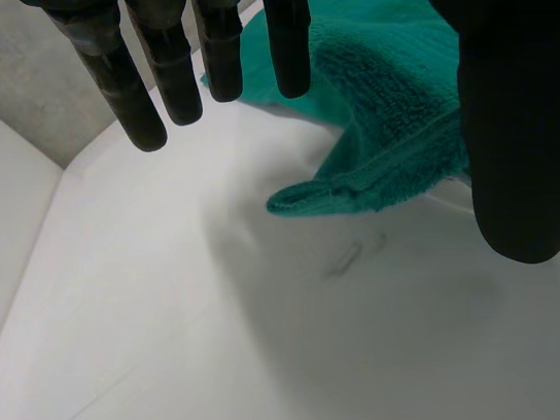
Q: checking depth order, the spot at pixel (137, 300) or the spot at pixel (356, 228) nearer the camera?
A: the spot at pixel (356, 228)
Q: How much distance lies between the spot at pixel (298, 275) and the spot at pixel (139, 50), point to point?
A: 56.9 cm
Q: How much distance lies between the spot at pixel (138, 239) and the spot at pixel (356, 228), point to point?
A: 17.0 cm
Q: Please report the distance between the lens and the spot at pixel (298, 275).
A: 15.2 cm
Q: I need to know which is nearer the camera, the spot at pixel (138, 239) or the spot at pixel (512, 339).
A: the spot at pixel (512, 339)
